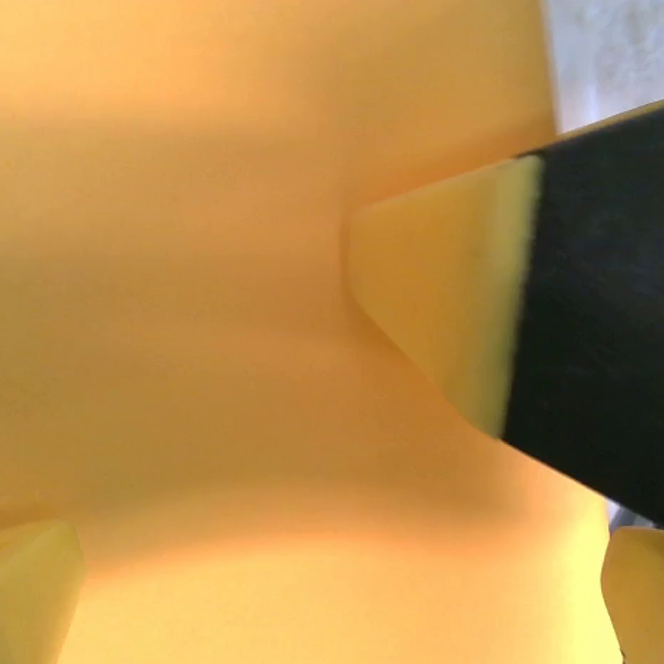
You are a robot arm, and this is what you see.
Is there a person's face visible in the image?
No, there is no face visible.
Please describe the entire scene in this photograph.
A smooth, blurry yellow-orange surface fills most of the view, with soft bands of light and shadow across it. A tapered piece with a yellow tip and a black body extends in from the right, and parts of other yellow pieces are visible at the lower corners. A small patch of pale grey background appears at the upper right.
left or right of the jaws: the point at pixel (177,285)
left
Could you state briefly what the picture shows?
The picture shows a close-up of a yellow-orange surface with a yellow-tipped black piece reaching in from the right.
Tell me whether the jaws would still fall short of the point at pixel (177,285) once pushed 3 inches along their axis. Reply YES or NO.
NO
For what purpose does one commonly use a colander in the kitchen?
A colander is commonly used to drain water from foods such as pasta or washed vegetables.
How far should the fingers shift up or down, in the wrist frame, to be in line with the point at pixel (177,285)?
1.4 inches up
